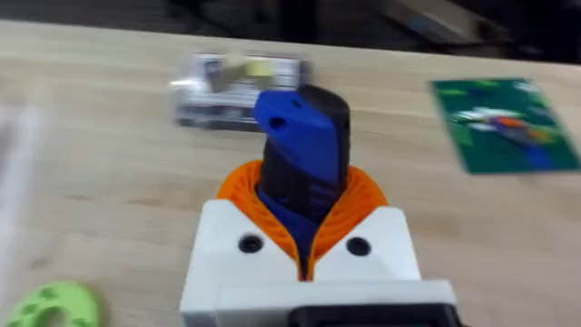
(1) Where along the depth axis is point 49,259, counting from the camera?
[A] 23.2 cm [B] 38.2 cm [C] 62.8 cm [D] 14.1 cm
Solution: [B]
(2) How far away from the viewer does point 497,232 sit?
[A] 59.7 cm [B] 41.1 cm
Solution: [B]
(3) How far from the camera would you say point 214,145 is?
[A] 47.0 cm [B] 150.6 cm [C] 84.1 cm [D] 26.2 cm
Solution: [A]
(4) Any idea how far point 557,180 is from point 214,145?
[A] 22.4 cm [B] 47.7 cm [C] 101.5 cm [D] 10.5 cm
Solution: [B]
(5) how far is it point 205,175 to point 49,259
[A] 3.5 cm [B] 19.8 cm [C] 6.2 cm [D] 11.1 cm
Solution: [B]
(6) Which object has the greater depth, point 113,92 or point 488,199?
[A] point 113,92 [B] point 488,199
Solution: [A]
(7) Distance of point 557,180 from the lens?
[A] 45.5 cm [B] 24.4 cm
Solution: [A]
(8) How far away does point 205,175 sit from the point where this was shot?
[A] 26.2 cm [B] 75.2 cm [C] 44.4 cm
Solution: [C]
